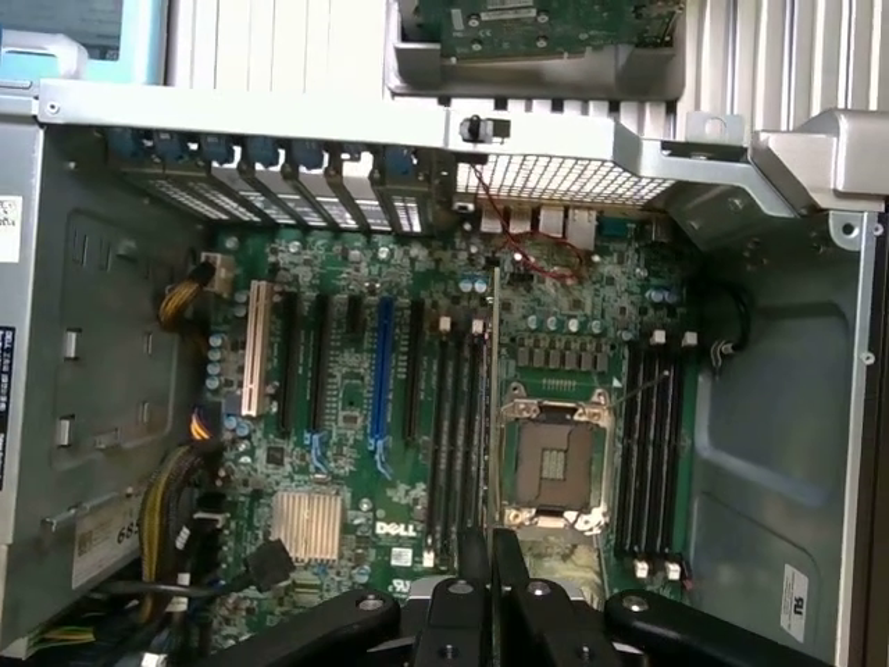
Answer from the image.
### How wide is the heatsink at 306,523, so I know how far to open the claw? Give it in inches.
Close to 1.7 inches.

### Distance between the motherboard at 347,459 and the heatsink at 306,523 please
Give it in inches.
Looks like 1.9 inches.

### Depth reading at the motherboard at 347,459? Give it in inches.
14.2 inches.

